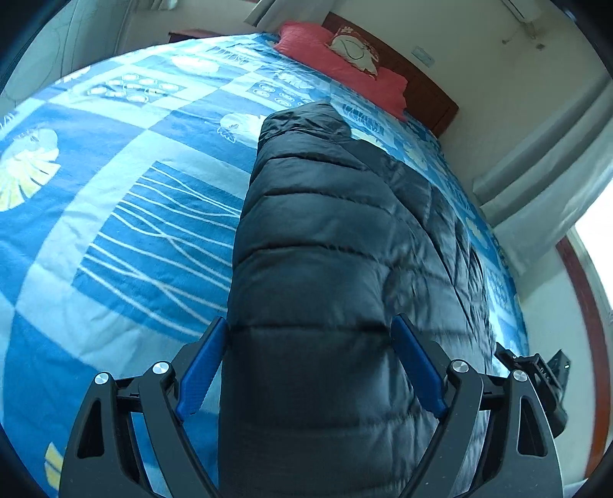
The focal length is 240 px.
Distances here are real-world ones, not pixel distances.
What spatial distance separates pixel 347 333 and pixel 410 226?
0.093 metres

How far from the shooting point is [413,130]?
1.146m

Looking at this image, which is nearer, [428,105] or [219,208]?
[219,208]

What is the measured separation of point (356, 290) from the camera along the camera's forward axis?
0.363 ft

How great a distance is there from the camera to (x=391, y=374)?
9.6 centimetres

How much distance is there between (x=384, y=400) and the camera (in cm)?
8.8

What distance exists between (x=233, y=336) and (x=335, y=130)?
7.55 inches

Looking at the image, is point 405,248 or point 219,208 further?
point 219,208

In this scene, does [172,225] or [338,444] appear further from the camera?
[172,225]

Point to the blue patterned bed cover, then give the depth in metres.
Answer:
(115, 230), 0.133 metres

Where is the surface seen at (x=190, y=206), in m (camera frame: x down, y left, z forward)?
(-0.043, 0.104, 0.182)

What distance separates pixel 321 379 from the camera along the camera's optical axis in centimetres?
8.7

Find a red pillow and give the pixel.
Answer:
[343, 64]

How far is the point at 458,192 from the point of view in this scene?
33.69 inches

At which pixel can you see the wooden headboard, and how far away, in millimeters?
[433, 96], 1223 millimeters

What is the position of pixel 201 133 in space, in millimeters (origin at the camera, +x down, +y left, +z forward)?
(-150, 132, 237)

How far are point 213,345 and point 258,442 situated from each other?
4.6 cm

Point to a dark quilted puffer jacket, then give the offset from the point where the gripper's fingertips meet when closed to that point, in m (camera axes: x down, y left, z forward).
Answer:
(326,249), offset (-0.038, -0.009, -0.011)

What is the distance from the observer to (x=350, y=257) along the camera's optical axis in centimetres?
12.0

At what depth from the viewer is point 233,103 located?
323mm

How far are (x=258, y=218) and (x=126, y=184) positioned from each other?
0.458 ft
